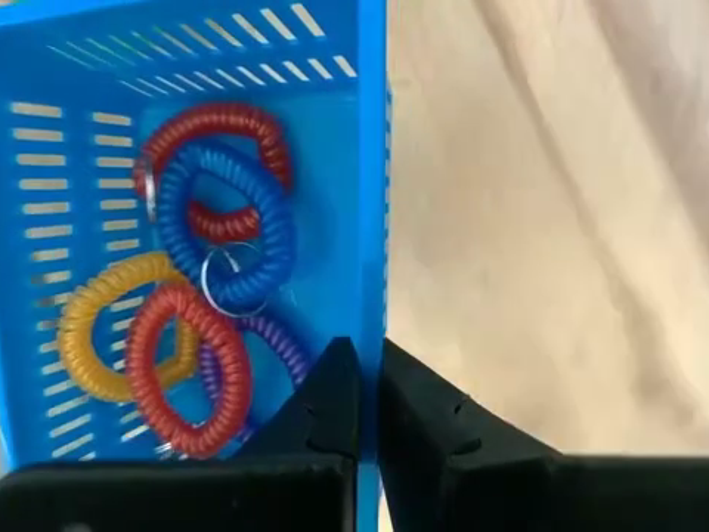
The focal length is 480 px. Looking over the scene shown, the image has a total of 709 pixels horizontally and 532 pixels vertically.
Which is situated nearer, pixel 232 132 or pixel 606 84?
pixel 232 132

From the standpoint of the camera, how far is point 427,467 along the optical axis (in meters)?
0.066

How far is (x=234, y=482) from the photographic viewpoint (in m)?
0.034

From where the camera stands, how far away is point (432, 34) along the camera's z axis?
27.8cm

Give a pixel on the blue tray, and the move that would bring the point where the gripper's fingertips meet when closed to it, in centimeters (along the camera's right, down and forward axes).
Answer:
[18,235], offset (-9.6, -2.9, 1.6)

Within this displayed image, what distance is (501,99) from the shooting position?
0.277 m

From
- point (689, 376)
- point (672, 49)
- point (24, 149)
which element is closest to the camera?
point (24, 149)

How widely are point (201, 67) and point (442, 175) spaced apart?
0.610 ft

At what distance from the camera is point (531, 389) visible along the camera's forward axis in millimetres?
307

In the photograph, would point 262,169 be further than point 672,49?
No

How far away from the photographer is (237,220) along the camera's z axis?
0.149 m

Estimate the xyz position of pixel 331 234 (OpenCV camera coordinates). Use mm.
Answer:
(-8, -10, 153)

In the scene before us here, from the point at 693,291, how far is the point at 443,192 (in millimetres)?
146

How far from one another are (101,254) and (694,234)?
29.1cm

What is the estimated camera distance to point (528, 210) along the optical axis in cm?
28.6

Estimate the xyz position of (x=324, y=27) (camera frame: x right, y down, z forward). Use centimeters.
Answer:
(-0.7, -5.7, 11.5)

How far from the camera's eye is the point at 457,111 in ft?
0.931

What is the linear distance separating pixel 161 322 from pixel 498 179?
21.2cm
